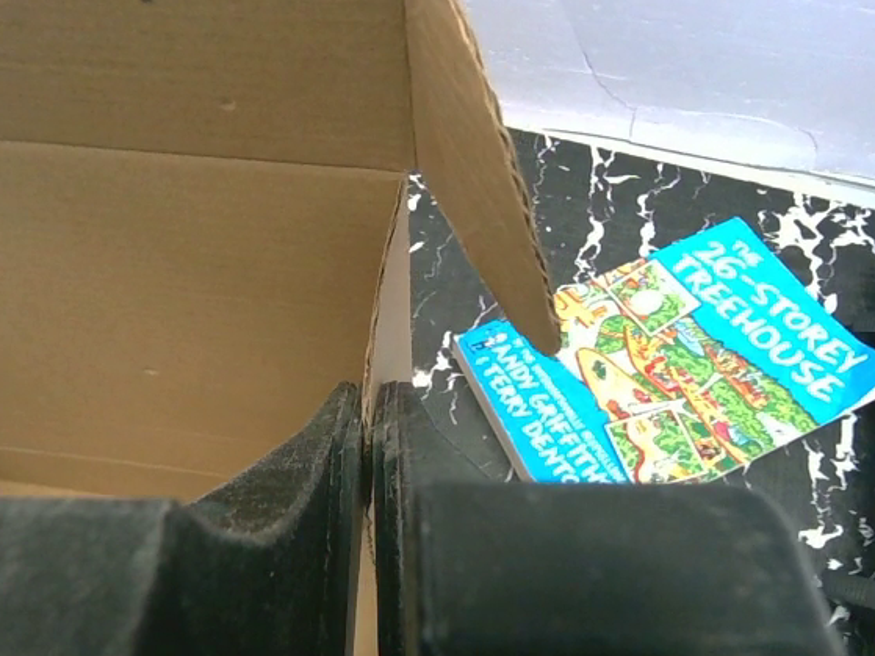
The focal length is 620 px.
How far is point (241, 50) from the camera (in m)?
0.11
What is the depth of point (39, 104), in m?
0.13
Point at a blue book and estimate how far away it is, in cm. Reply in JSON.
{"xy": [702, 359], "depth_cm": 33.6}
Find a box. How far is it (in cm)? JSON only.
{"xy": [165, 140], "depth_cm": 13.1}
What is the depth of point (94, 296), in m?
0.18
